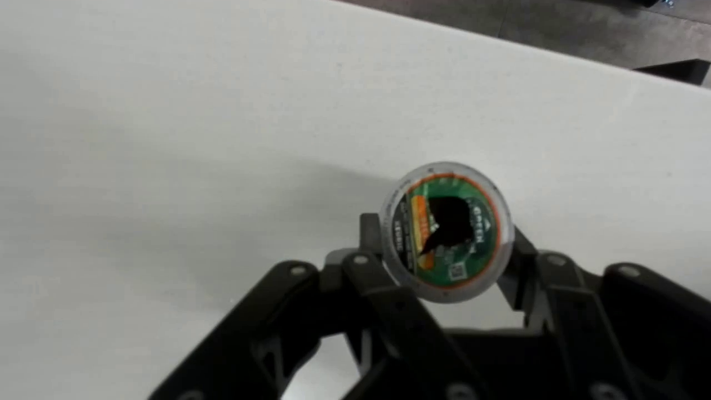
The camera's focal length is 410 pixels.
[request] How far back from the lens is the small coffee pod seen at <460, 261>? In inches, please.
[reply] 5.7in.
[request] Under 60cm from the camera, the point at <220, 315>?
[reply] Yes.
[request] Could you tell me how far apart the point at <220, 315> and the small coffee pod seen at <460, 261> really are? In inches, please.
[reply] 6.4in.
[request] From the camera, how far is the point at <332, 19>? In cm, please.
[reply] 19.0cm.
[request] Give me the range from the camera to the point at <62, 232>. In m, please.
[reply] 0.257m.
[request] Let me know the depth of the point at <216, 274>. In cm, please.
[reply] 23.7cm.
